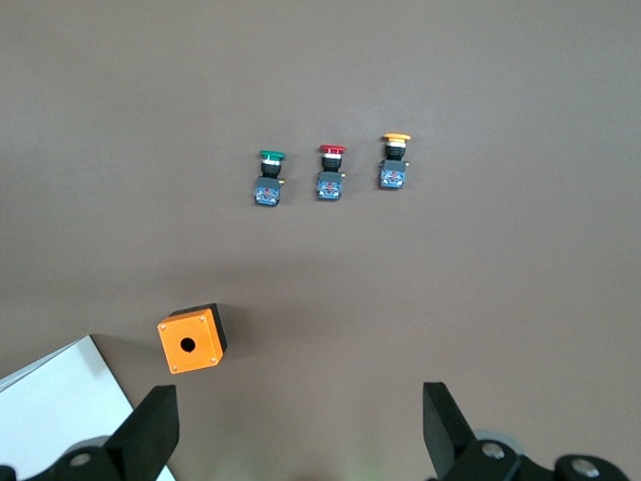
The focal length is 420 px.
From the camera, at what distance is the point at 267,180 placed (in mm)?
609

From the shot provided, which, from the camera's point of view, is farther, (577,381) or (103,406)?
(577,381)

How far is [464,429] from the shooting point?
0.380 ft

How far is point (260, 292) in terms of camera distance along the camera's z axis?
2.156 ft

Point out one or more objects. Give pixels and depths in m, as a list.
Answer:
- orange box (191, 340): 0.614 m

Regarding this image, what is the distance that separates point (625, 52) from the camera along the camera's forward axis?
0.599m

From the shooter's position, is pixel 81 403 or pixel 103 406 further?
pixel 103 406

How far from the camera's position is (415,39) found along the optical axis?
1.972 ft

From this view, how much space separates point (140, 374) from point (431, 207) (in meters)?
0.534

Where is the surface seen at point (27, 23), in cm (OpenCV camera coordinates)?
(-42.3, -31.4, 60.4)

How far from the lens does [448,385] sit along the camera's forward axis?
67.6 centimetres

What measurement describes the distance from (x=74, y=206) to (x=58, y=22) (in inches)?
10.50

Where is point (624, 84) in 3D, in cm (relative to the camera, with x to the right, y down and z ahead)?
(45.2, -23.2, 60.6)

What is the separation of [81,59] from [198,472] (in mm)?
678

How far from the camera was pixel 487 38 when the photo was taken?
59.9cm

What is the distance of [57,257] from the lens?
652 mm

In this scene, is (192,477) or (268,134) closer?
(268,134)

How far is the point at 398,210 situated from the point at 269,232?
0.654 ft
